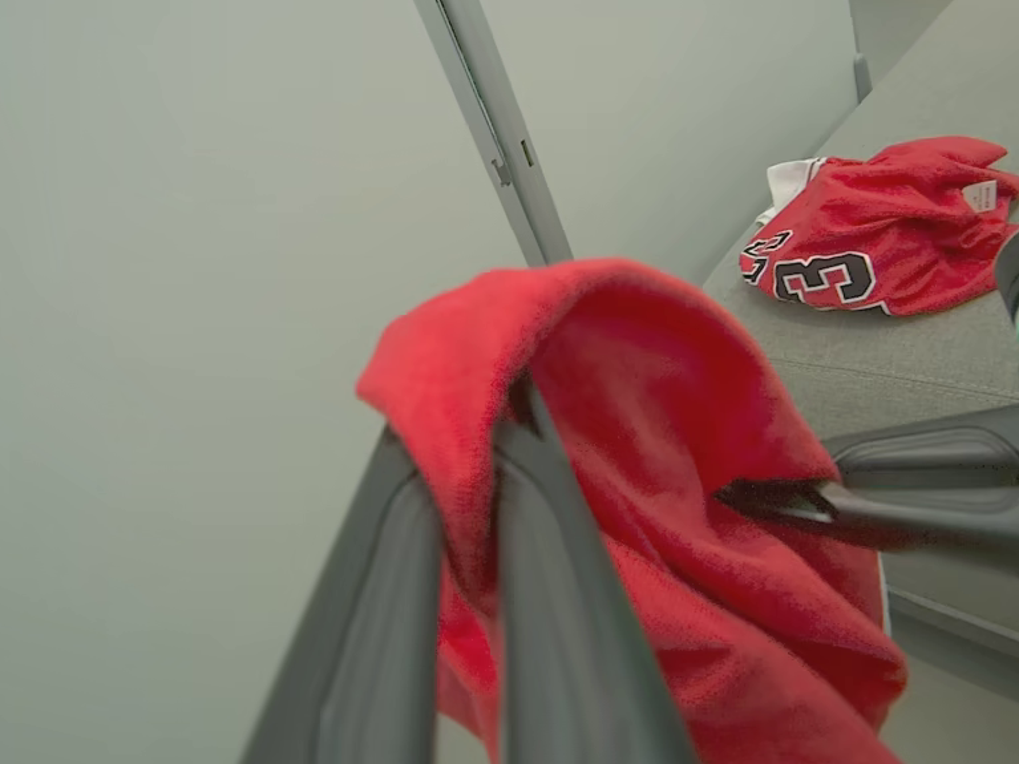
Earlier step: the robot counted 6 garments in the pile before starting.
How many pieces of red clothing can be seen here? Two
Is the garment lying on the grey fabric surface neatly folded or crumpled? Crumpled
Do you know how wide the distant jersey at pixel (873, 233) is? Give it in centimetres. 13.2 centimeters.
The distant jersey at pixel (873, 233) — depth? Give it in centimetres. 49.8 centimeters.
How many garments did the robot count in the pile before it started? The robot counted 6 garments before starting.
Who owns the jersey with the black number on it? Can't tell from the photo
